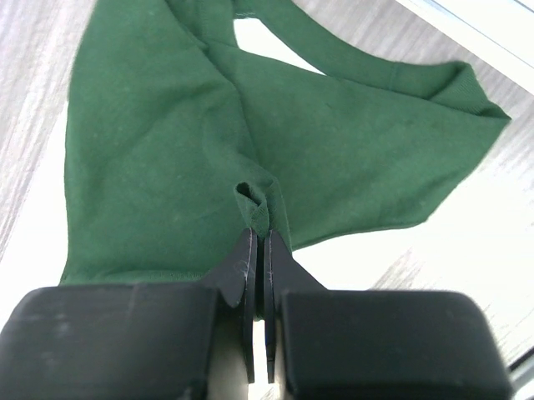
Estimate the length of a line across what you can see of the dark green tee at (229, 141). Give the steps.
Real size ≈ 29.1 cm
Edge pixels: (66, 141), (493, 141)
Size in pixels = 493 - 66 = 427 px
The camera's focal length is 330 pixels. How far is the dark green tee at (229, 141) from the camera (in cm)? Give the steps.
Distance = focal length × real size / size in pixels = 330 × 29.1 / 427 = 22.5 cm
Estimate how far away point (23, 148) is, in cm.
29.2
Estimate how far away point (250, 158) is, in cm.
21.4
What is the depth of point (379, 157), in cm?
21.6
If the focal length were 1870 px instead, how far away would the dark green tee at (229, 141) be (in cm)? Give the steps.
Distance = focal length × real size / size in pixels = 1870 × 29.1 / 427 = 127.4 cm
